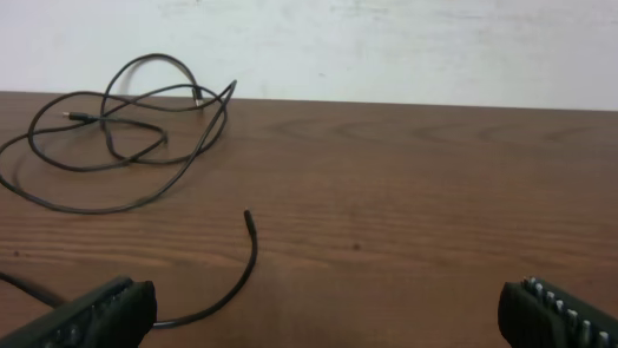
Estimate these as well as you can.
farthest of point 458,329 and point 479,177: Point 479,177.
measured depth of point 227,26: 55.1 cm.
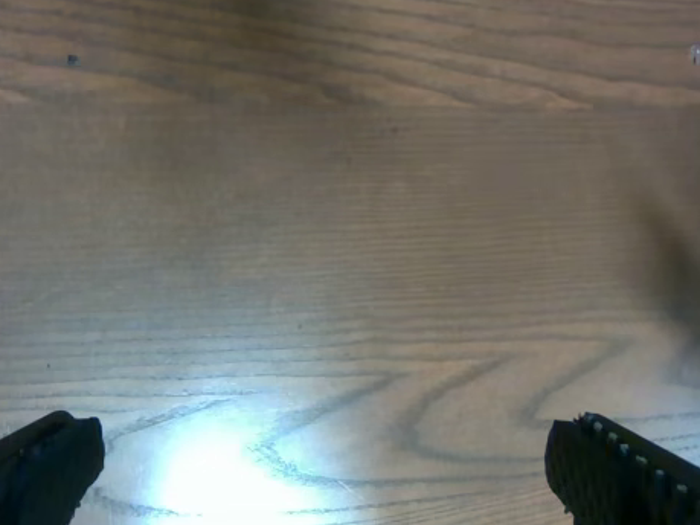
farthest of point 261,264 and point 636,409: Point 636,409.
measured depth of point 77,458: 9.0 cm.
